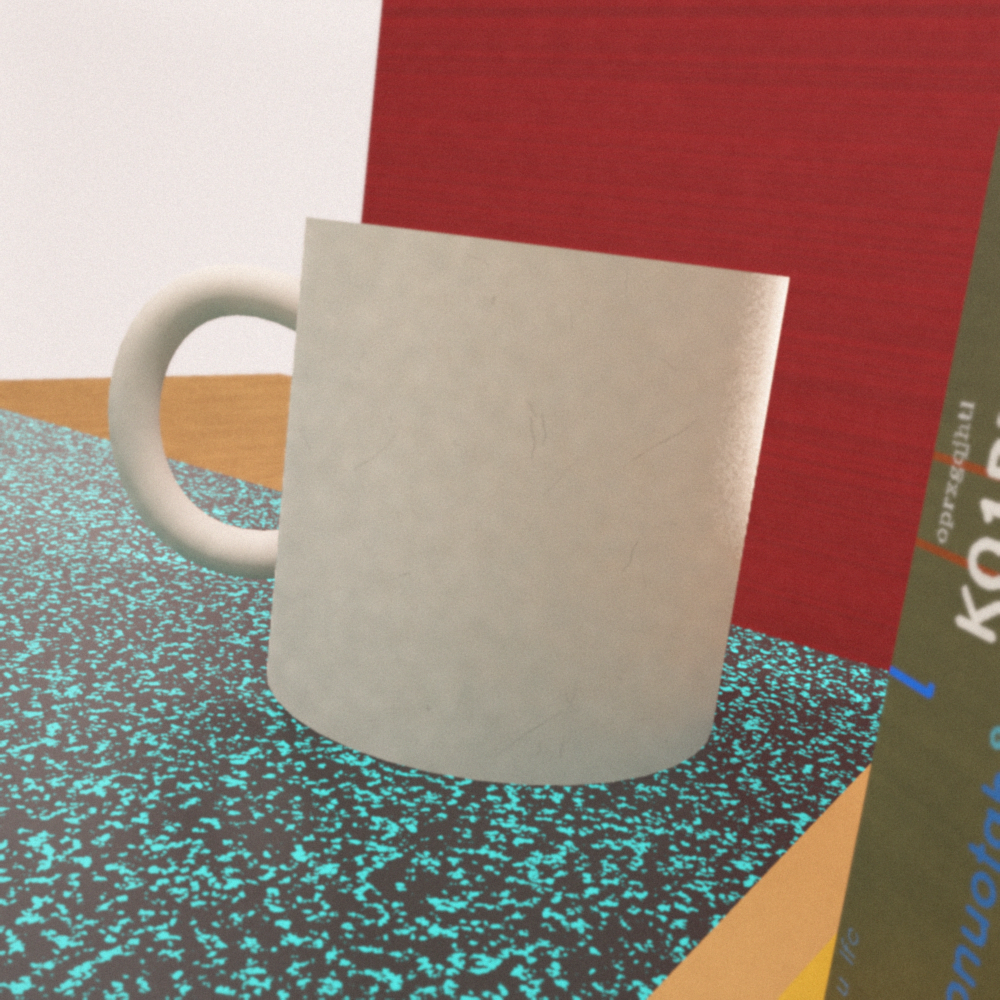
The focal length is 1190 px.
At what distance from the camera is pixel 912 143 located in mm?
533

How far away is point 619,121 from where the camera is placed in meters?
0.613

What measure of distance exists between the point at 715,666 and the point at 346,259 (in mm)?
100

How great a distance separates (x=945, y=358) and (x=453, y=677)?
40.7 centimetres

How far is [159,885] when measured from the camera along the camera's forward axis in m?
0.158

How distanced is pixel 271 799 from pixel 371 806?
1.6 centimetres

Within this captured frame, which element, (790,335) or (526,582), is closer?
(526,582)

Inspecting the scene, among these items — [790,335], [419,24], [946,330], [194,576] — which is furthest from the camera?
[419,24]

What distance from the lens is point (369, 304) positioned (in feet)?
0.638

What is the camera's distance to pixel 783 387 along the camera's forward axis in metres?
0.579

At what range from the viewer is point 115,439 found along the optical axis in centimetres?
23.3

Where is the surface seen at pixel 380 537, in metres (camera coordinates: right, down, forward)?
(-0.020, 0.006, 0.198)

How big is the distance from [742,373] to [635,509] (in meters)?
0.031

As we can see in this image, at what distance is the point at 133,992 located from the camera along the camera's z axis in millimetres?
136

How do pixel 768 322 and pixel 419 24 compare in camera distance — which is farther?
pixel 419 24

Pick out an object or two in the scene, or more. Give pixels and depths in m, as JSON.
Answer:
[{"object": "mug", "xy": [485, 493], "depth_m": 0.191}]

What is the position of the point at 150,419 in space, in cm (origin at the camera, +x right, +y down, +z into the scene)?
(-6.9, -1.6, 23.4)

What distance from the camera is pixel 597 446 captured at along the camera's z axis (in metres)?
0.190
